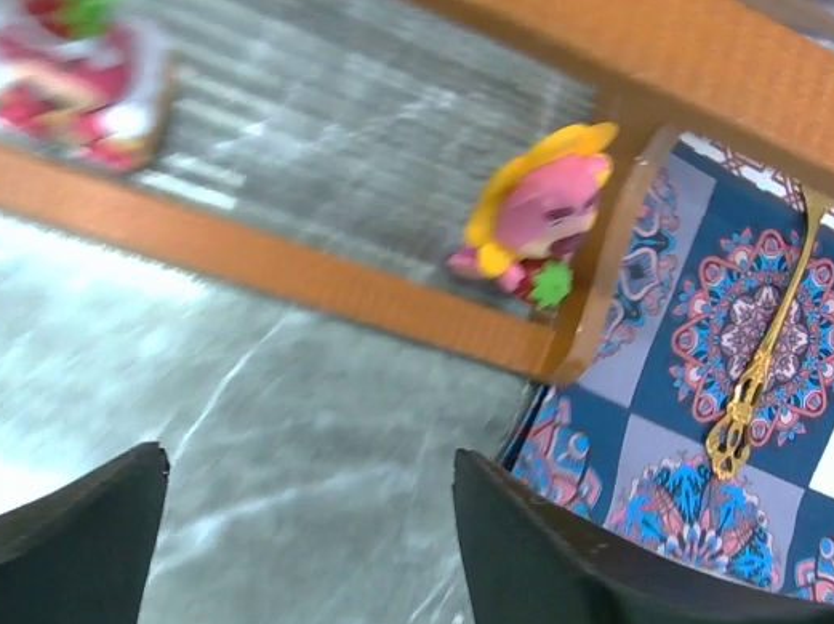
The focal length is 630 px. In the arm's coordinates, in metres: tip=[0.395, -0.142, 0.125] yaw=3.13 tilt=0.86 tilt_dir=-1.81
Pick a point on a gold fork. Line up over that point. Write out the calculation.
Gold fork: pixel (729, 442)
Where the gripper would land: (253, 416)
Offset right in the image ≈ 0.227 m
Offset up in the image ≈ -0.013 m
Image right, in the arm's axes = (cos(yaw), sin(yaw)) = (cos(3.13), sin(3.13)) = (-1.000, 0.012)
Image up, in the arm's axes = (-sin(yaw), cos(yaw)) = (-0.012, -1.000)
Move = offset right × image right + offset up × image up = 0.227 × (-1.000, 0.012) + (-0.013) × (-0.012, -1.000) = (-0.227, 0.016) m
New position = tip + move = (0.395, -0.142) + (-0.227, 0.016) = (0.168, -0.126) m
Distance to move = √((-0.227)² + 0.016²) = 0.228 m
Lined up to begin with (within 0.02 m)? 0.228 ≥ 0.02, so no
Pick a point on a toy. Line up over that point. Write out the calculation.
Toy: pixel (537, 207)
Where the gripper would land: (253, 416)
Offset right in the image ≈ 0.078 m
Offset up in the image ≈ 0.072 m
Image right, in the arm's axes = (cos(yaw), sin(yaw)) = (cos(3.13), sin(3.13)) = (-1.000, 0.012)
Image up, in the arm's axes = (-sin(yaw), cos(yaw)) = (-0.012, -1.000)
Move = offset right × image right + offset up × image up = 0.078 × (-1.000, 0.012) + 0.072 × (-0.012, -1.000) = (-0.079, -0.071) m
New position = tip + move = (0.395, -0.142) + (-0.079, -0.071) = (0.316, -0.213) m
Distance to move = √((-0.079)² + (-0.071)²) = 0.106 m
Lined up to begin with (within 0.02 m)? 0.106 ≥ 0.02, so no
